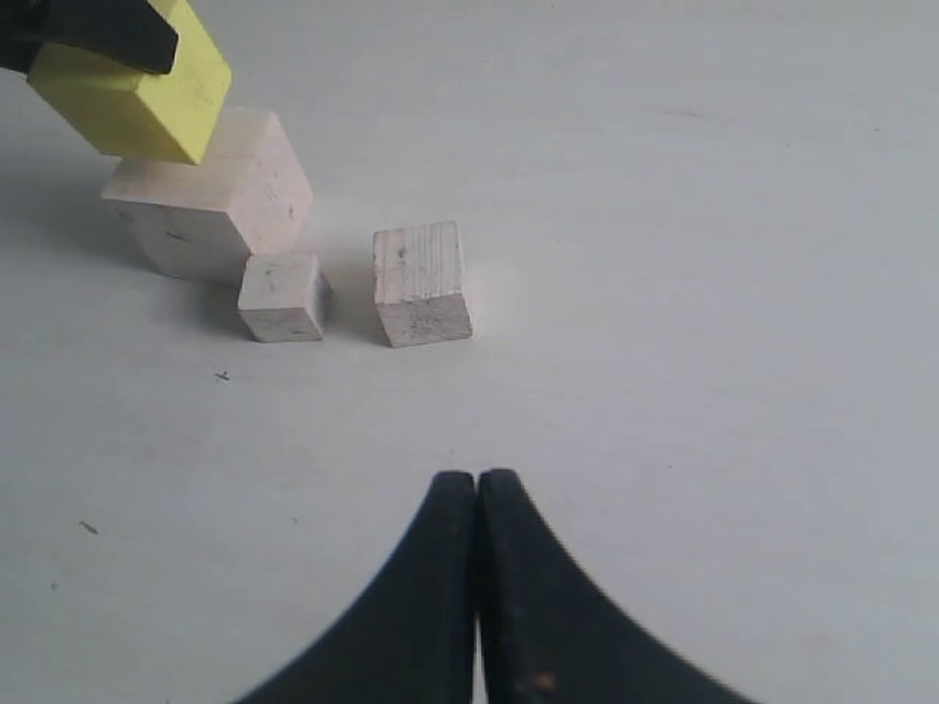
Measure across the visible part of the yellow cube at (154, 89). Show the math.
Real span ~ 8.2 cm
Endpoints: (72, 124), (225, 60)
Apparent span = sqrt((225 - 72)**2 + (124 - 60)**2) = 166 px
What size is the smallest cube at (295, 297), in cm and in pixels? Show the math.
Real span ~ 5.4 cm
Endpoints: (239, 297), (330, 297)
Apparent span = 330 - 239 = 91 px
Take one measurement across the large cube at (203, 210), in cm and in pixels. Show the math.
Real span ~ 10.7 cm
Endpoints: (140, 242), (298, 164)
Apparent span = sqrt((298 - 140)**2 + (242 - 164)**2) = 176 px
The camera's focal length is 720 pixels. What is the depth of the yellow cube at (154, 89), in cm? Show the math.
Distance from the camera = focal length * real span / apparent span = 720 * 8.2 / 166 = 35.6 cm
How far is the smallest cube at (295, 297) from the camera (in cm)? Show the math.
Distance from the camera = focal length * real span / apparent span = 720 * 5.4 / 91 = 42.7 cm
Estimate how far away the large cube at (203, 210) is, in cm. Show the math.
Distance from the camera = focal length * real span / apparent span = 720 * 10.7 / 176 = 43.8 cm
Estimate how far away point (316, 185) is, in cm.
50.5
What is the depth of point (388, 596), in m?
0.080
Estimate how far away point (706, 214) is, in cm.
44.7
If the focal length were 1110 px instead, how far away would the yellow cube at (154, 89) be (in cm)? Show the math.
Distance from the camera = focal length * real span / apparent span = 1110 * 8.2 / 166 = 54.8 cm
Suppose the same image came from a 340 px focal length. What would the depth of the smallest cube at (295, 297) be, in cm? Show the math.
Distance from the camera = focal length * real span / apparent span = 340 * 5.4 / 91 = 20.2 cm
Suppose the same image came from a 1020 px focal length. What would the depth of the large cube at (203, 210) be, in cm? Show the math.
Distance from the camera = focal length * real span / apparent span = 1020 * 10.7 / 176 = 62.0 cm
